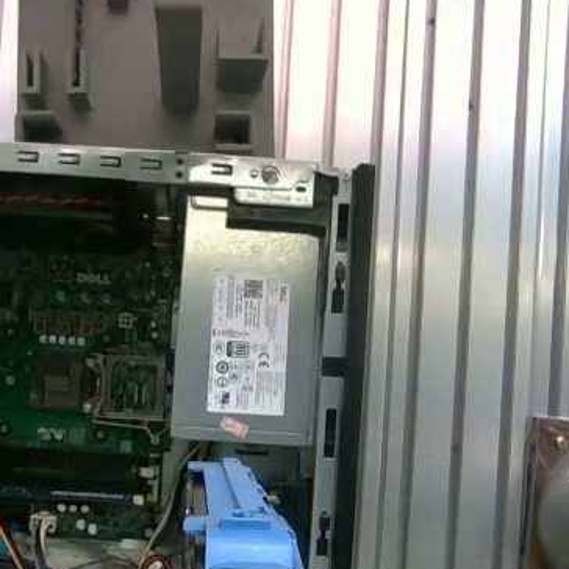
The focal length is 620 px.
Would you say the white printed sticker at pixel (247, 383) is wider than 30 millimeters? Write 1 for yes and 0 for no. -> 1
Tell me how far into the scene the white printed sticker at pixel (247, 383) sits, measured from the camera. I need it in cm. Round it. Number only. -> 34
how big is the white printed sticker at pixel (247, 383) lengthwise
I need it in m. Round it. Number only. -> 0.08
